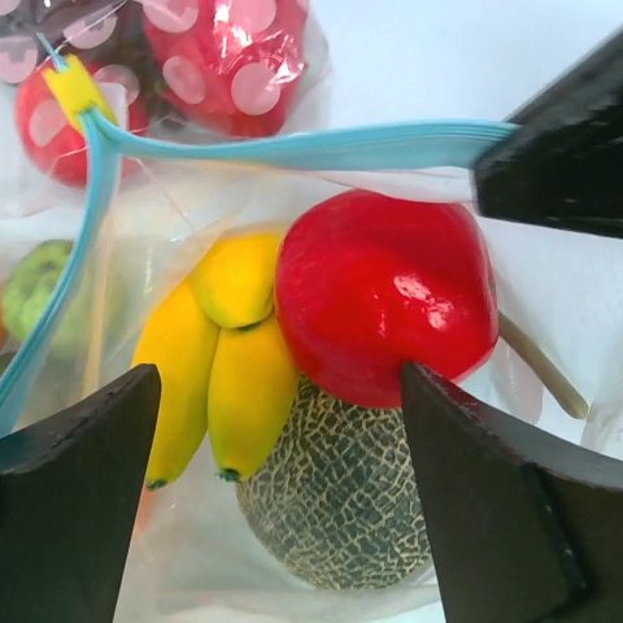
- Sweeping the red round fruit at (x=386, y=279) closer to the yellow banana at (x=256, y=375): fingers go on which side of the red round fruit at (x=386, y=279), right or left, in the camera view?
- Right
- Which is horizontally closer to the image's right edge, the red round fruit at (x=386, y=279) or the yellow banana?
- The red round fruit
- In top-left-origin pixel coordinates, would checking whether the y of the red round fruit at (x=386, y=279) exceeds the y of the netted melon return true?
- No
